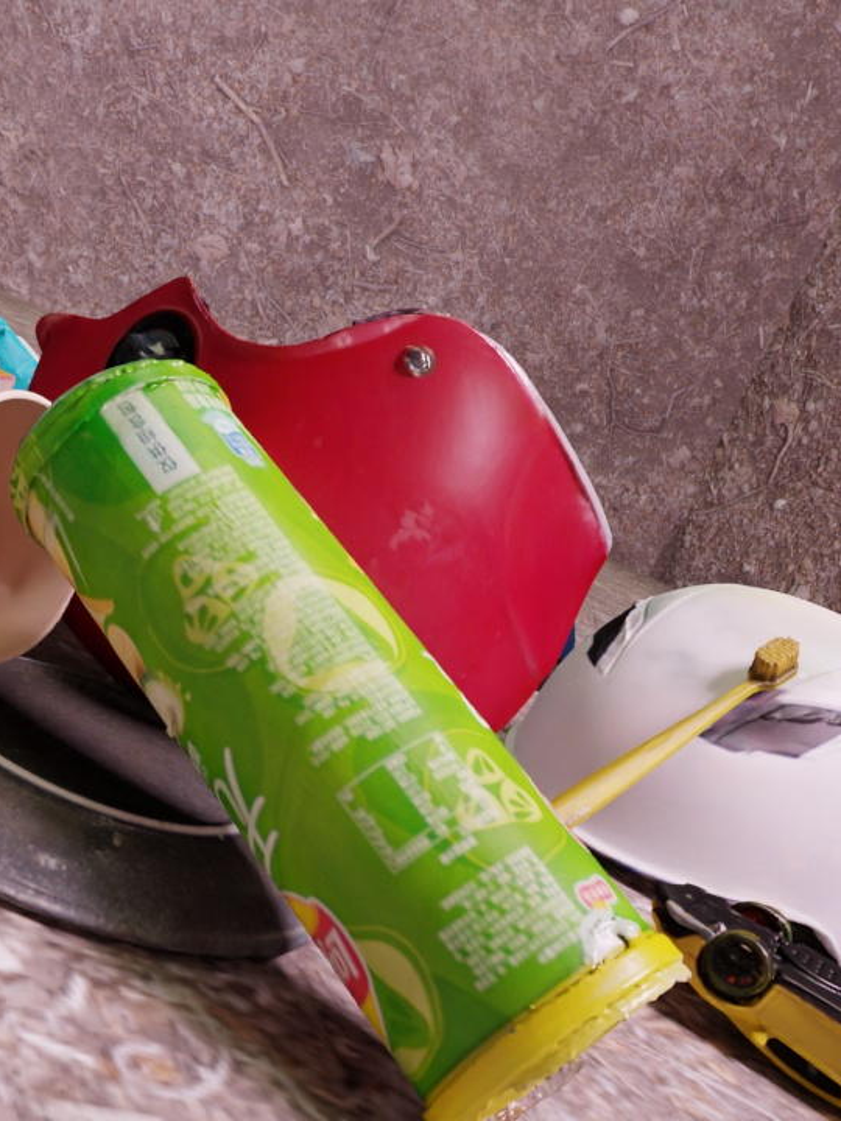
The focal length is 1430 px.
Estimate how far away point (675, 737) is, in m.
0.595
